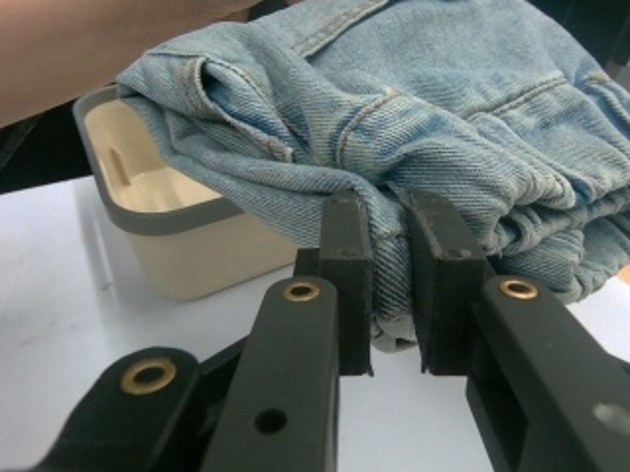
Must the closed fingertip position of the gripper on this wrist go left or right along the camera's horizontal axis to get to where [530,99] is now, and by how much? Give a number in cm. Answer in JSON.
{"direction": "right", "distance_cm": 5.7}

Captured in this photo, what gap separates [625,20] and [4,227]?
147.8 centimetres

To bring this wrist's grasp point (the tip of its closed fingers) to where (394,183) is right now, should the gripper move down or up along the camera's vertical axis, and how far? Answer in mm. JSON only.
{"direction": "up", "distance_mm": 21}

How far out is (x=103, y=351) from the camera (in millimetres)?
293

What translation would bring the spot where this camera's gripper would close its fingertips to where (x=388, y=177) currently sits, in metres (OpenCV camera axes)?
(0.001, -0.023, 0.006)

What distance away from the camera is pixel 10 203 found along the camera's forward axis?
40.2 centimetres

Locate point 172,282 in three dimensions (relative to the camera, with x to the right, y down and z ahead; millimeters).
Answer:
(-97, 32, 303)

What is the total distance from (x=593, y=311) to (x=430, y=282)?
1.007ft

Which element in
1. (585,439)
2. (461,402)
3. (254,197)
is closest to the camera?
(585,439)

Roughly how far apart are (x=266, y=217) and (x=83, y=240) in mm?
299

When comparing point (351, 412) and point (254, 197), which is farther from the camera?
point (351, 412)

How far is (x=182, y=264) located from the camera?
29.0 cm

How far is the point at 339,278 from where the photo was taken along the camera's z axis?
0.08 meters

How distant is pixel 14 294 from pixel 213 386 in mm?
329

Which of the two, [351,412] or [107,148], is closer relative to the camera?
[351,412]

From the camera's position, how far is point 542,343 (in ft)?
0.19

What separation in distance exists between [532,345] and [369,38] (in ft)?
0.42

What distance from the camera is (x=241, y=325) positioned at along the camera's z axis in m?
0.31

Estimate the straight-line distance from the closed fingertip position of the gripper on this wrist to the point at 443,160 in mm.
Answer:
29

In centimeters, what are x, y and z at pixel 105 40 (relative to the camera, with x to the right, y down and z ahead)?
(-9.8, -9.3, 21.1)

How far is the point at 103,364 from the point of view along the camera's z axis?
0.29 metres

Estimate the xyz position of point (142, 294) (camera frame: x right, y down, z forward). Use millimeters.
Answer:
(-126, 43, 328)

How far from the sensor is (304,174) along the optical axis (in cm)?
11.4

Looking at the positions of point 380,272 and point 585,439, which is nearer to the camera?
point 585,439

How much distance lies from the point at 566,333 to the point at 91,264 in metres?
0.36

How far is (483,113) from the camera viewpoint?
139mm

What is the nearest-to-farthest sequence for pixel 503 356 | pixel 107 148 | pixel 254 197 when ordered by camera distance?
pixel 503 356, pixel 254 197, pixel 107 148
